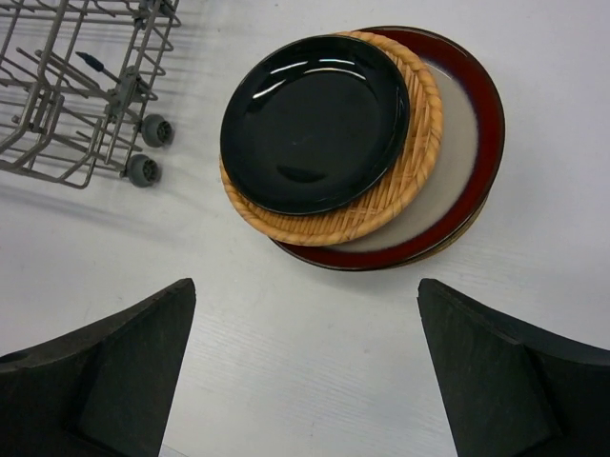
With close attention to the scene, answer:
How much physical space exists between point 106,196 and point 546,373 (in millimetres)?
457

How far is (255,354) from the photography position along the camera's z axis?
13.70 inches

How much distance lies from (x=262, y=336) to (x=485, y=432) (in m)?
0.275

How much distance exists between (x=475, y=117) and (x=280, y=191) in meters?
0.150

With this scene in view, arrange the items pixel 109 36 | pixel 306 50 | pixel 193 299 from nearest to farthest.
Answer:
pixel 193 299, pixel 306 50, pixel 109 36

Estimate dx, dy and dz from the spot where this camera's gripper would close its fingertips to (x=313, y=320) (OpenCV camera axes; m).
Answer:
(0.005, 0.058, 0.192)

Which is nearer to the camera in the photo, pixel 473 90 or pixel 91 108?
pixel 473 90

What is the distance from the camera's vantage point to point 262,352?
34.7 cm

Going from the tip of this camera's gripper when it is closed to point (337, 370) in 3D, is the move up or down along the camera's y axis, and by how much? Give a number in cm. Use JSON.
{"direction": "down", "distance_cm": 9.9}

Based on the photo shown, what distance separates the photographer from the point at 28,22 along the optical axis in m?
0.518

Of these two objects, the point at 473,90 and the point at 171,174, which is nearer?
the point at 473,90

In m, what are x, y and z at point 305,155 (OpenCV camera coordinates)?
(-0.003, -0.058, 0.289)

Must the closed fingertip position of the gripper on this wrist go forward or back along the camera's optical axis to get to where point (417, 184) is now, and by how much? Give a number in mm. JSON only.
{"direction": "forward", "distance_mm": 97}

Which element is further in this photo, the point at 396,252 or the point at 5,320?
the point at 5,320

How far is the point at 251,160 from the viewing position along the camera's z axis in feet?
0.984

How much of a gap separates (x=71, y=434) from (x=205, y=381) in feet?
1.001

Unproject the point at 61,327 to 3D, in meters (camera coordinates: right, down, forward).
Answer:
(-0.273, 0.107, 0.408)

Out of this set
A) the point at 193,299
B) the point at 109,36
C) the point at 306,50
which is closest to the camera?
the point at 193,299

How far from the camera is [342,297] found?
33.8 cm

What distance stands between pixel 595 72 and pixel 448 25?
0.445 feet

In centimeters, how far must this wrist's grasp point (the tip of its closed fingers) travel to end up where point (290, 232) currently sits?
11.8

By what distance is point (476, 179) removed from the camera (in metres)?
0.256

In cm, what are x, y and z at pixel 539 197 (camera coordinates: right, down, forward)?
(19.4, -2.8, 31.3)

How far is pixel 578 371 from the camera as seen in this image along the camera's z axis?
62 millimetres

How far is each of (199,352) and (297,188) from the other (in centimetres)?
19.7

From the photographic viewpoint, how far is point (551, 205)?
0.310 meters

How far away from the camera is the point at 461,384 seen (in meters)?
0.108
